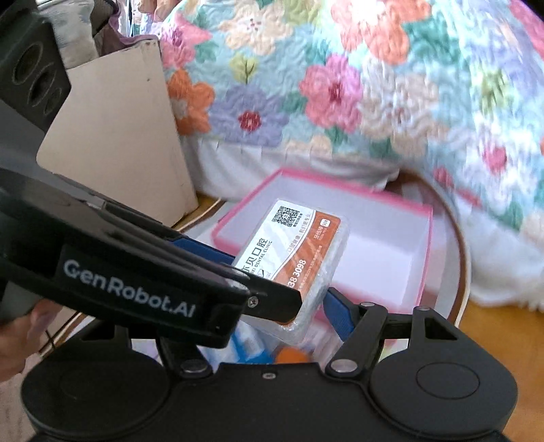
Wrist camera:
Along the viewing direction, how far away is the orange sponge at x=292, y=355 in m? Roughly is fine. 0.28 metres
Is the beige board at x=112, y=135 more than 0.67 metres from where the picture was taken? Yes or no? no
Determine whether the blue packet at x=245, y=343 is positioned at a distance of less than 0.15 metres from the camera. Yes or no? no
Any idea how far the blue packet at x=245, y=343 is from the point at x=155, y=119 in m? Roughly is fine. 0.41 metres
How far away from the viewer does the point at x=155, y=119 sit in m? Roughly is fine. 0.40 metres
